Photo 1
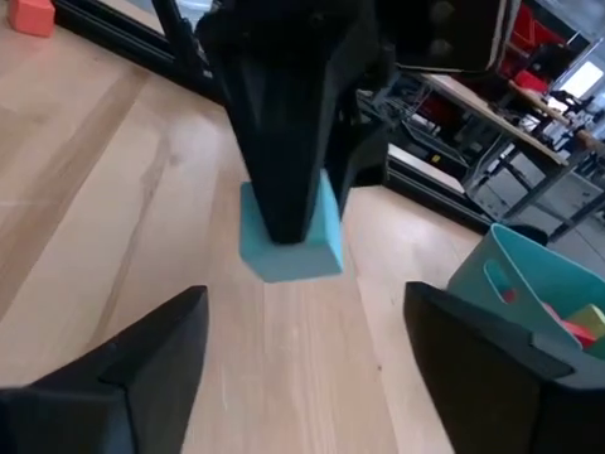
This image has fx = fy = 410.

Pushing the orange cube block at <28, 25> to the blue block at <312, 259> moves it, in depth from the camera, closer
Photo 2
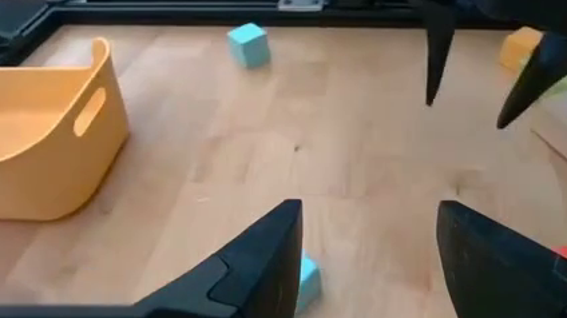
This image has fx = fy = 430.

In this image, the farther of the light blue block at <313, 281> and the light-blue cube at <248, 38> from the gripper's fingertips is the light-blue cube.
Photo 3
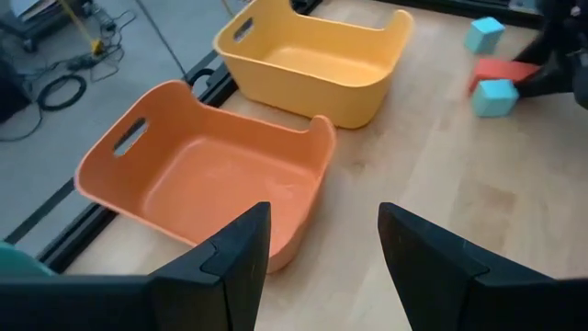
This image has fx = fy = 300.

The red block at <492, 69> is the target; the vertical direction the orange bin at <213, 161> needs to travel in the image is up.
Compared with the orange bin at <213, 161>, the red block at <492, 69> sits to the right in the photo.
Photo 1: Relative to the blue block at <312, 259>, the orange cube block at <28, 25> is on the left in the image.
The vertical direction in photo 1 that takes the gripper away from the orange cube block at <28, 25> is down.
